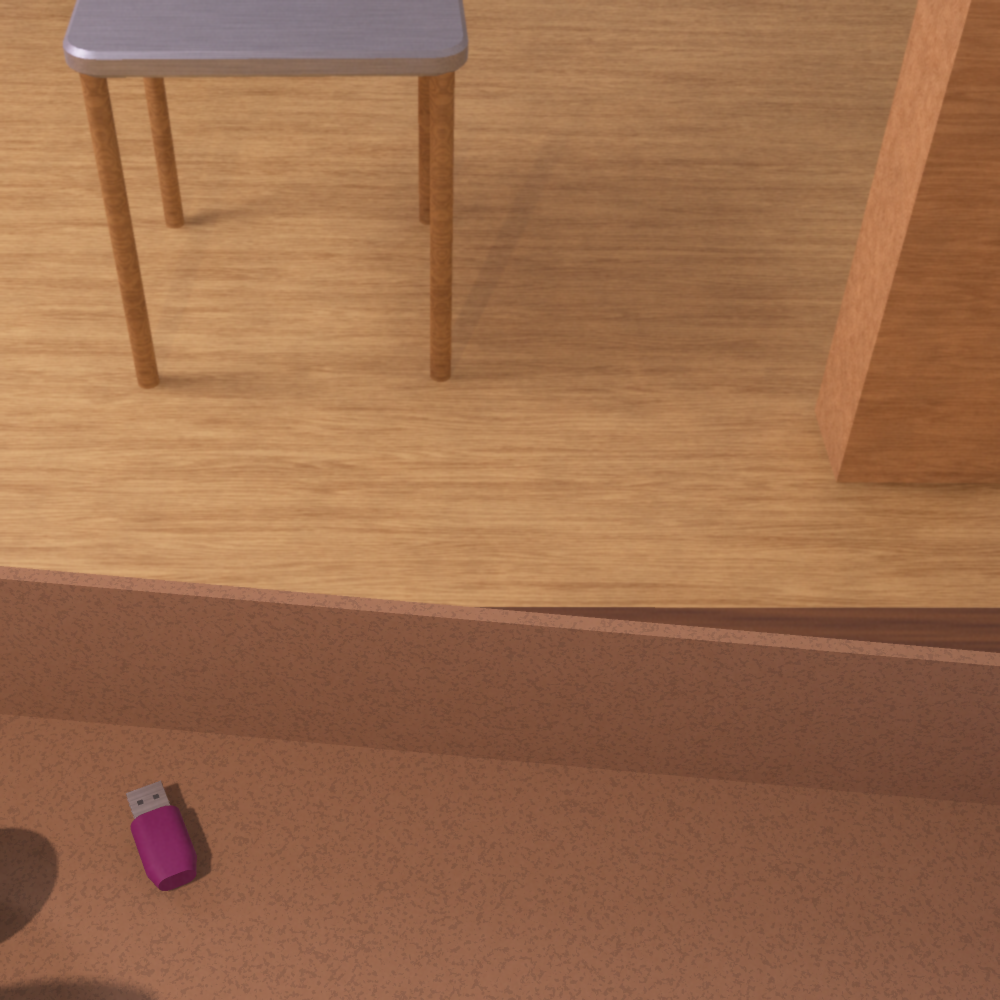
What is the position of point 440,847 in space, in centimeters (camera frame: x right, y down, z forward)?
(-2.0, 11.4, 44.9)

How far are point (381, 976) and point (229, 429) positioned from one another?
1.353 metres

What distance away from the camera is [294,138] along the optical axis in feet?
7.367

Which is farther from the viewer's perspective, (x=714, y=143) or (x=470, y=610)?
(x=714, y=143)

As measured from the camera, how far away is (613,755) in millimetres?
468

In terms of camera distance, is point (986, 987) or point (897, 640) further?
point (897, 640)

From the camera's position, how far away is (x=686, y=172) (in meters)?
2.210

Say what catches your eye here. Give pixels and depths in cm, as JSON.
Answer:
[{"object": "USB stick", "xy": [161, 838], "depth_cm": 43.6}]

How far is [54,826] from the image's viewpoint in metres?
0.450

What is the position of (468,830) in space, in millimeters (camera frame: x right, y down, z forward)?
(-10, 110, 454)

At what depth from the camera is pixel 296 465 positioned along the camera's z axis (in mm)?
1669

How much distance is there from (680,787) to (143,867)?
18.1 cm

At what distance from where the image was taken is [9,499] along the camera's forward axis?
1609 millimetres

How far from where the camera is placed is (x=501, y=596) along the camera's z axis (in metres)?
1.524

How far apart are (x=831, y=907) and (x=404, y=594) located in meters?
1.104

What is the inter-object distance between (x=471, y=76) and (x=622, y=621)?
215.2cm

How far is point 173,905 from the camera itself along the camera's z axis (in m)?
0.431

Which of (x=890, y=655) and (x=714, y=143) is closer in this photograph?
(x=890, y=655)
